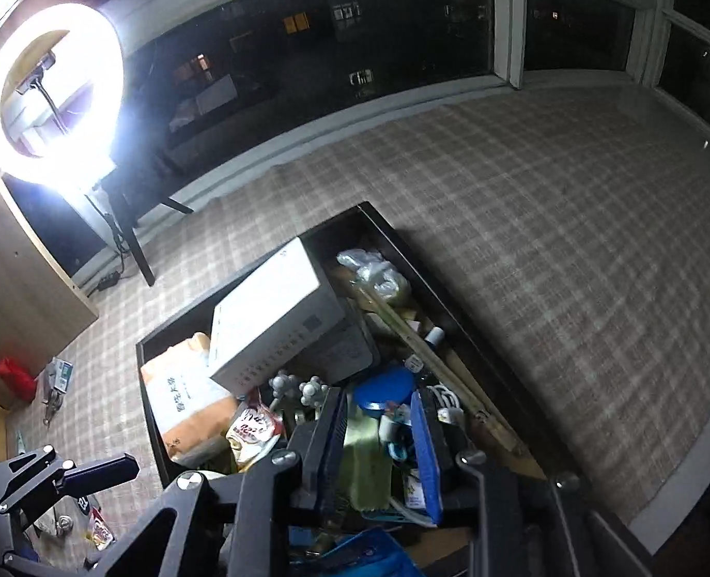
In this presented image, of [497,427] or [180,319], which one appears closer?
[497,427]

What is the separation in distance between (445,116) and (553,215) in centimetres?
27.0

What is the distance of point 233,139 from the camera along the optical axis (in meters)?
0.465

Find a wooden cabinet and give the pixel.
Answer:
(15, 280)

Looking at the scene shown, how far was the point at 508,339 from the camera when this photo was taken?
0.845ft

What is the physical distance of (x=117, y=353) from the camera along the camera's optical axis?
0.350 m

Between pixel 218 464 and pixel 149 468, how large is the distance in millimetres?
122

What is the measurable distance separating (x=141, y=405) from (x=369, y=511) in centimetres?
29.2

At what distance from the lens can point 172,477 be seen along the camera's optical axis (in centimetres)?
20.8

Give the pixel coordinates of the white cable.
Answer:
(445,399)

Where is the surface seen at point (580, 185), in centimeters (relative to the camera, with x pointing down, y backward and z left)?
(-15.0, -34.1, -30.5)

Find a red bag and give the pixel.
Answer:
[13, 378]

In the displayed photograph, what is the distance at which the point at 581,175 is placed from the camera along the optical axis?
1.151ft

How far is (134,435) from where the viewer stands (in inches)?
10.96

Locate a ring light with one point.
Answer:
(49, 84)

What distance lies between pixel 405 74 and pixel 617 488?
2.183 feet

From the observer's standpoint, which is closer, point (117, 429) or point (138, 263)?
point (117, 429)

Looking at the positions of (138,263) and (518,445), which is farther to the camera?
(138,263)

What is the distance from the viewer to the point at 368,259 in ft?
1.009

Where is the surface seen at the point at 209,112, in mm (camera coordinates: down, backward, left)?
(-284, -413, 235)

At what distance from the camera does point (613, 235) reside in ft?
0.952
